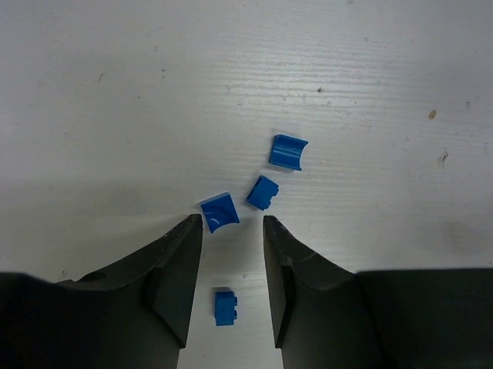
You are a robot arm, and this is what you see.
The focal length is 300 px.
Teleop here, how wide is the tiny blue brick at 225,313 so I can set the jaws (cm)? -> I'd put it at 1 cm.
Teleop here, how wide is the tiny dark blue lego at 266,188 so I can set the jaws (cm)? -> I'd put it at 1 cm.
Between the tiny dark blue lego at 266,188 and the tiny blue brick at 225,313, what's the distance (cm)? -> They're about 7 cm apart.
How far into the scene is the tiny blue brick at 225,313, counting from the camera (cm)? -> I'd estimate 16 cm.
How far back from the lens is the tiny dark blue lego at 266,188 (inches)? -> Close to 6 in.
